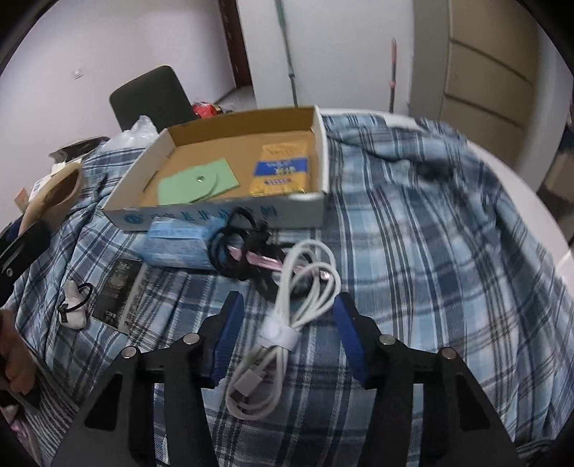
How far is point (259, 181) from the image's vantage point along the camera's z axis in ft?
0.675

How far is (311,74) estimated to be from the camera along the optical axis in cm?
99.9

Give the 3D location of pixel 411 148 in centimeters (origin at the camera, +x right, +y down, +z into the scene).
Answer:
(14.2, -10.3, 20.5)

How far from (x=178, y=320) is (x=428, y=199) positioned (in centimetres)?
25.7

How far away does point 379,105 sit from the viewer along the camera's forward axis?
1.059 meters

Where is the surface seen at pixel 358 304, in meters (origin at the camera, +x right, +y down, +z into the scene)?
(0.050, 0.044, 0.142)

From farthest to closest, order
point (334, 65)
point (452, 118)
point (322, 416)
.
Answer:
point (334, 65), point (452, 118), point (322, 416)

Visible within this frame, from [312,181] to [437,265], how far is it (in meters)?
0.144

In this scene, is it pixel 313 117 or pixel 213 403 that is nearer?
pixel 213 403

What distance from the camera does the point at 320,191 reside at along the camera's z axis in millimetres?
158

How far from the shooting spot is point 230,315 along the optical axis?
0.095 meters

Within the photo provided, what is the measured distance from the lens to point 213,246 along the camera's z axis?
0.507 ft

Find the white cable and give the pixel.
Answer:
[287, 323]

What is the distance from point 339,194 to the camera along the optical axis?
0.210 metres

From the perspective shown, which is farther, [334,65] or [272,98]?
[272,98]

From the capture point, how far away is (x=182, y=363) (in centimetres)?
6.1

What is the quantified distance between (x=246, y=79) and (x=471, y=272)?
428.0 cm

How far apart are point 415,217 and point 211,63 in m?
3.669
